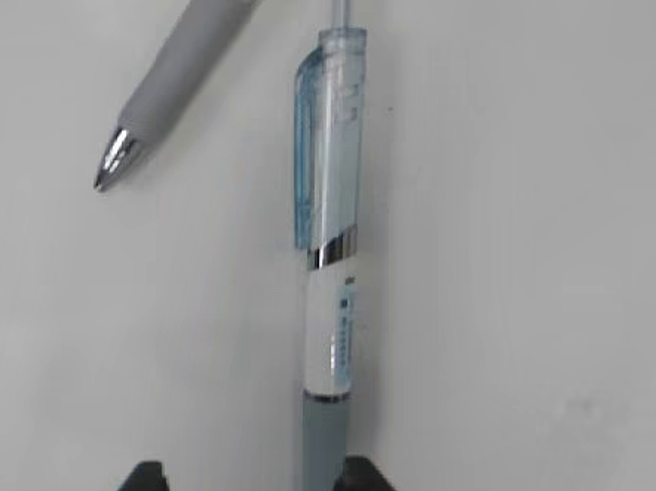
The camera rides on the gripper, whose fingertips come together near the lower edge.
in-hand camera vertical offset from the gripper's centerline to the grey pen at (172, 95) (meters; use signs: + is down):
-0.052
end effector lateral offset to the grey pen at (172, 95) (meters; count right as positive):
-0.015
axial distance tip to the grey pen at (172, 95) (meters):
0.077
